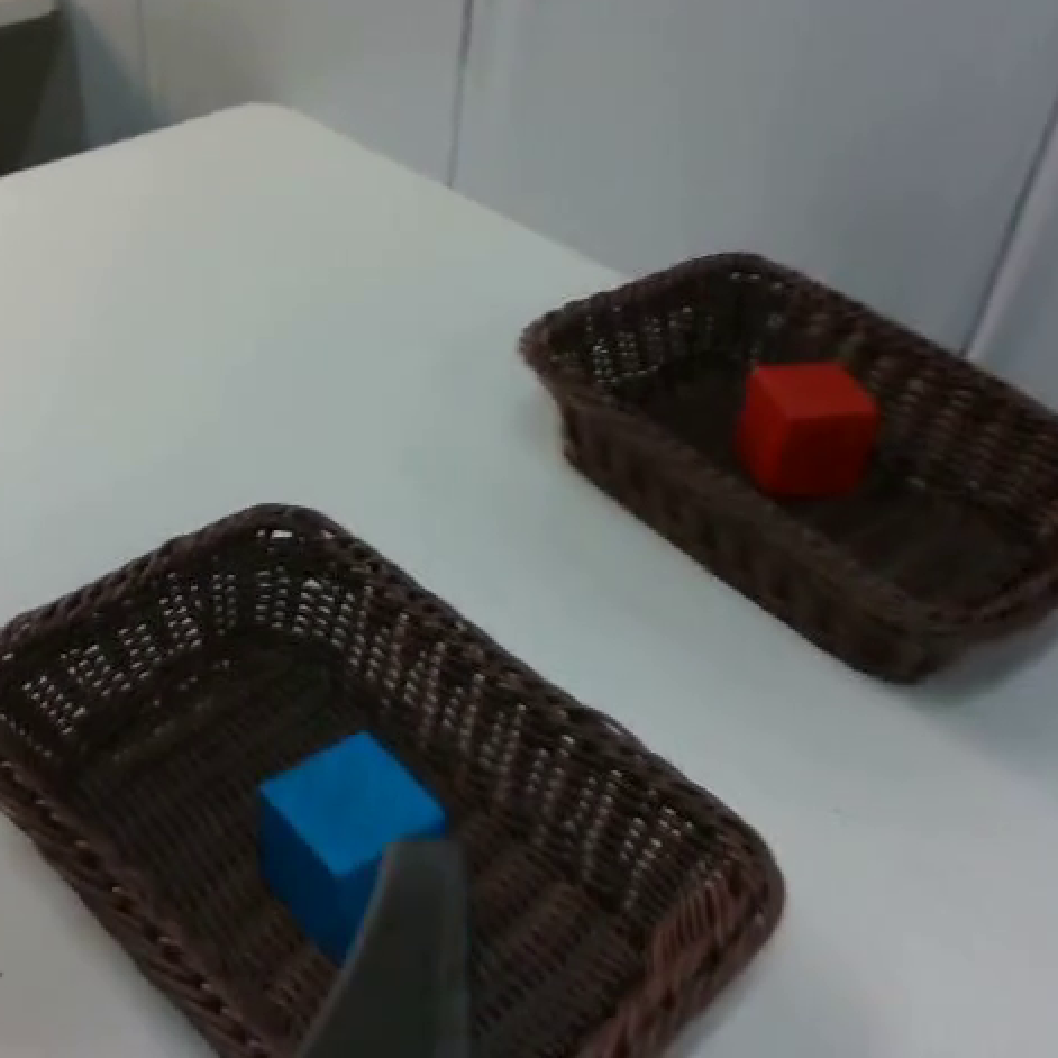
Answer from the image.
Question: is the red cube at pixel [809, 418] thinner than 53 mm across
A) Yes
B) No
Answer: B

